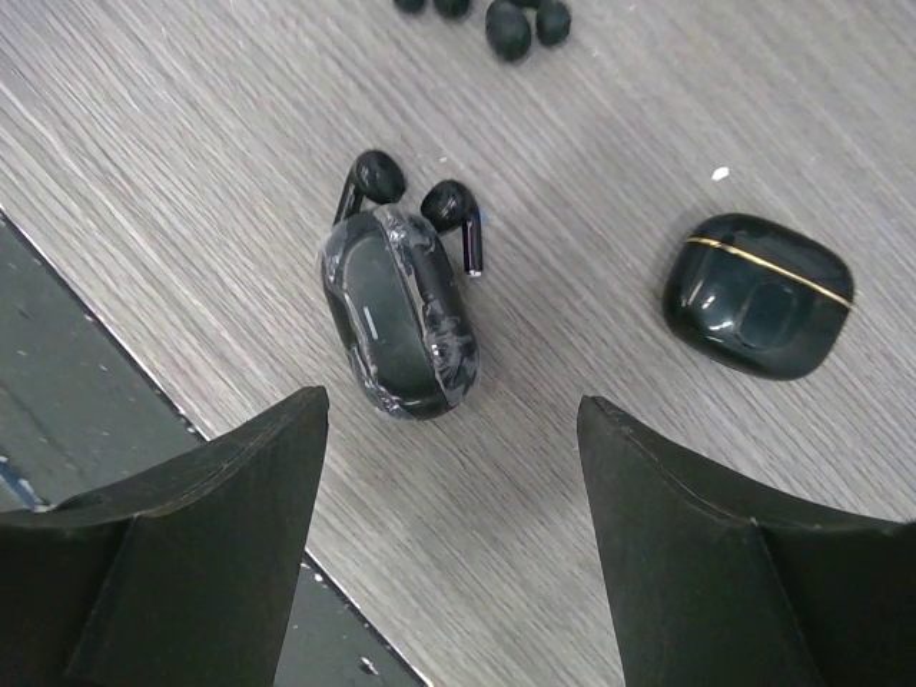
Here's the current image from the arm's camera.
In the direction the gripper is pointing, how far off is the glossy black oval case near (x=759, y=296)? Tell me briefly.

32mm.

Question for the scene: gripper goes 27mm ahead in its facing direction — is the tiny round black earbud near (x=450, y=206) still beyond it? Answer yes or no.

Yes.

hand lined up w/ the glossy black oval case near (x=759, y=296) to within 45mm? Answer yes or no.

No.

